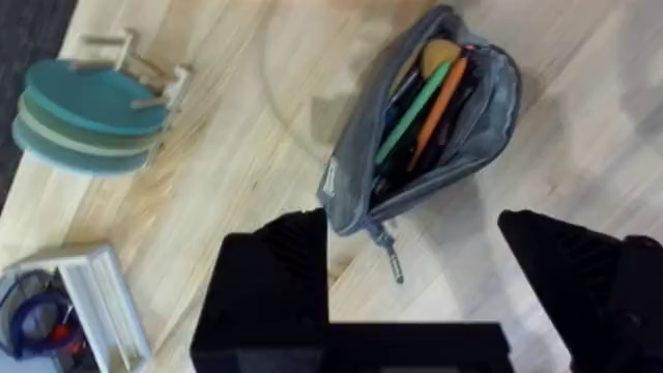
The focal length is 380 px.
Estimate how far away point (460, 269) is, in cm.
43.9
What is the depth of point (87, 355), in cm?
51.4
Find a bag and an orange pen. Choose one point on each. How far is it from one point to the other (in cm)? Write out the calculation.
Bag: pixel (484, 124), depth ≈ 33.1 cm
Orange pen: pixel (452, 82), depth ≈ 33.4 cm
Difference across the image ≈ 4.7 cm
Depth difference = 33.4 - 33.1 = 0.3 cm
Total distance = √(difference across the image² + depth difference²) = √(4.7² + 0.3²) = 4.7 cm
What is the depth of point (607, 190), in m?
0.392
